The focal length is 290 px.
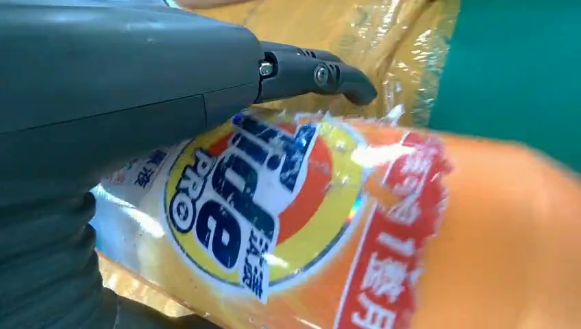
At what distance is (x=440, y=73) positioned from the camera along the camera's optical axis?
0.160 meters

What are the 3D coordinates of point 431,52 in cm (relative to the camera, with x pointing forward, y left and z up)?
(16.9, -7.9, 6.6)

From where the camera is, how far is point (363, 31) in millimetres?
192

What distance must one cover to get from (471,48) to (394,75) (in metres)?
0.043

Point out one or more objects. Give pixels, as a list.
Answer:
- label [260, 198]

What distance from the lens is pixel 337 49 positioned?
19.5 cm

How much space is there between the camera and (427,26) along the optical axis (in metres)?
0.178

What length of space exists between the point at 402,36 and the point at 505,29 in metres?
0.054

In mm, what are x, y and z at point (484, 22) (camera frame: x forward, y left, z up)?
(167, -109, 83)

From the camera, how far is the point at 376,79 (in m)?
0.170

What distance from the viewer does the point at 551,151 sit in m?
0.122

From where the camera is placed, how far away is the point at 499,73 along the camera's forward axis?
14.8 cm

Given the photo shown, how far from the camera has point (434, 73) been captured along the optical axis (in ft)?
0.529
